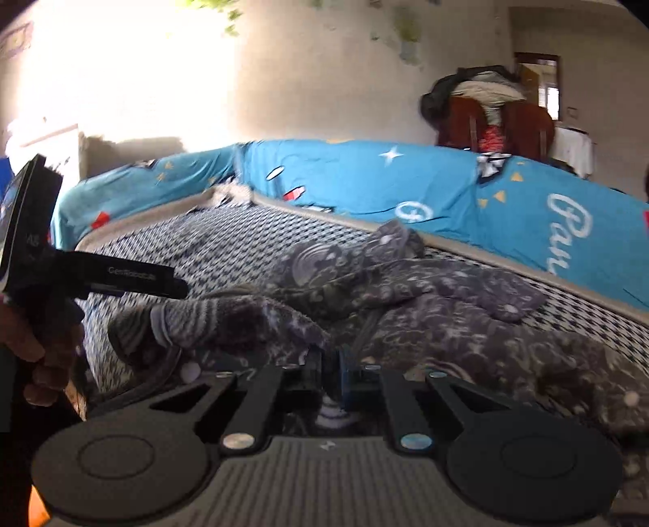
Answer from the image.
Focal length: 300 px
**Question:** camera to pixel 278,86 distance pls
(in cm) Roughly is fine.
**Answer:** 117 cm

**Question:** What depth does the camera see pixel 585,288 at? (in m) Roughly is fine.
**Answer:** 0.35 m

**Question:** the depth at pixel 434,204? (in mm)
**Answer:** 525 mm

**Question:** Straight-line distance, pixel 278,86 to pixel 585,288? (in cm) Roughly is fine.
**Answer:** 137 cm

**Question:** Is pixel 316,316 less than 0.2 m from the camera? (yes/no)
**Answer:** no

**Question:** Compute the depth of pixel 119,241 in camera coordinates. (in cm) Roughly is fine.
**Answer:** 59 cm

